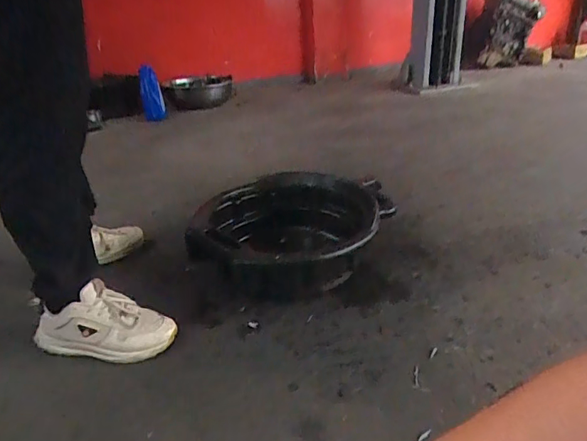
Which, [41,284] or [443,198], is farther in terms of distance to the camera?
[443,198]

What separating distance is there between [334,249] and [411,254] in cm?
30.5

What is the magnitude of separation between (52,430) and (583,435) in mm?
790

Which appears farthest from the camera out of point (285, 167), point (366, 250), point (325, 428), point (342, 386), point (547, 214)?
point (285, 167)

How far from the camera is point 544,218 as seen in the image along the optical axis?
1.399m

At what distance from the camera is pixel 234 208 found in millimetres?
1323

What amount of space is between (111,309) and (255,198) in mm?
534

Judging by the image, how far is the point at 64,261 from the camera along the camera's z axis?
0.880 m

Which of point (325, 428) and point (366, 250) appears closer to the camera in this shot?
point (325, 428)

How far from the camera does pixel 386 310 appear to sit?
3.344 ft

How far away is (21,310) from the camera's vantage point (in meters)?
0.986

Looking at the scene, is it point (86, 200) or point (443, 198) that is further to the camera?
point (443, 198)

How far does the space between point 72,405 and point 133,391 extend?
10.5 cm

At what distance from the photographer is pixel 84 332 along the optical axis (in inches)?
35.54

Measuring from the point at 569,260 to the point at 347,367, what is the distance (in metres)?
0.723

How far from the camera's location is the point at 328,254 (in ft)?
3.225

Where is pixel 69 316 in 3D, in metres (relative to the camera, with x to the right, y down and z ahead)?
(-0.426, 0.182, 0.889)

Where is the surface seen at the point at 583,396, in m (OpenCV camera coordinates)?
(0.186, 0.113, 0.300)

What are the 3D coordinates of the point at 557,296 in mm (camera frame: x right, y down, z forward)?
(593, 172, 1059)

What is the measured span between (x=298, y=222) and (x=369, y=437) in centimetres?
71.6

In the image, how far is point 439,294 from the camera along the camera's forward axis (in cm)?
105.7

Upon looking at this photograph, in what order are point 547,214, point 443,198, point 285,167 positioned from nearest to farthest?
point 547,214, point 443,198, point 285,167

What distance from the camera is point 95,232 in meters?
1.188
